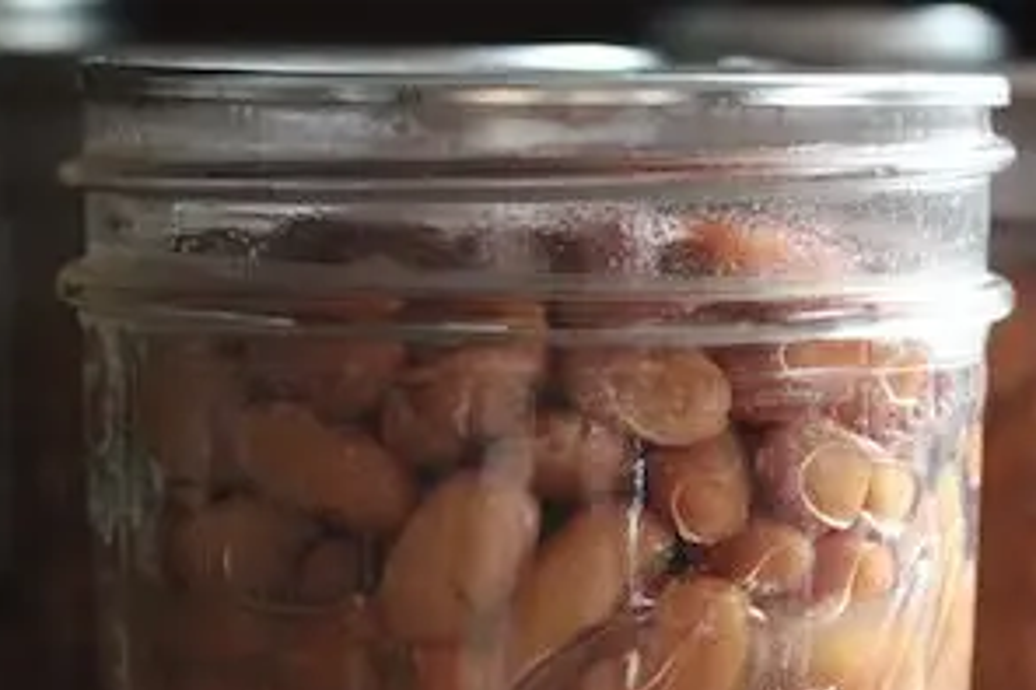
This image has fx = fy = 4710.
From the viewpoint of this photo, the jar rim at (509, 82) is 45.6 centimeters away.
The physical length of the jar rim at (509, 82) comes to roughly 9.0 centimeters.
